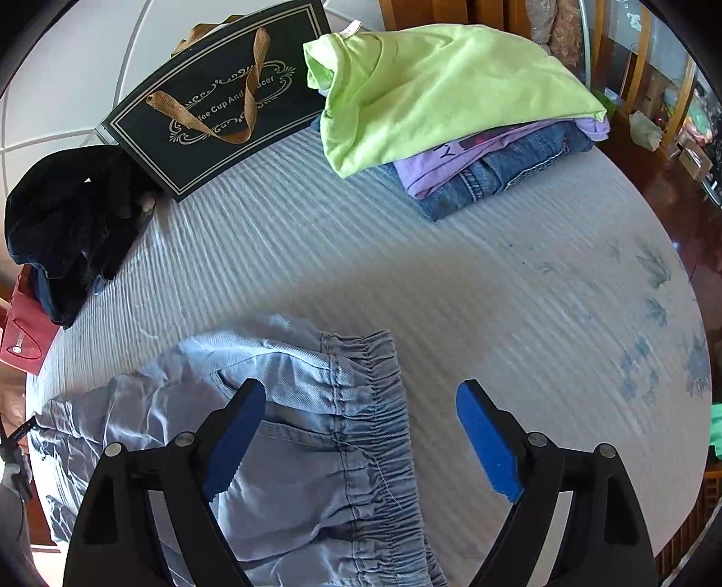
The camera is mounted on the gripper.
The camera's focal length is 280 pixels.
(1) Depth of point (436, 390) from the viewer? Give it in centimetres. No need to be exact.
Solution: 17 cm
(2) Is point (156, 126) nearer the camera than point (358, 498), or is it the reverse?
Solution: point (358, 498)
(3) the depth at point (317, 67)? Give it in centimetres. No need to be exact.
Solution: 19 cm
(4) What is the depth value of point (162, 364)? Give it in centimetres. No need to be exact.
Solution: 21 cm
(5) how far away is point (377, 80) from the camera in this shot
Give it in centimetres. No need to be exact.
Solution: 16 cm
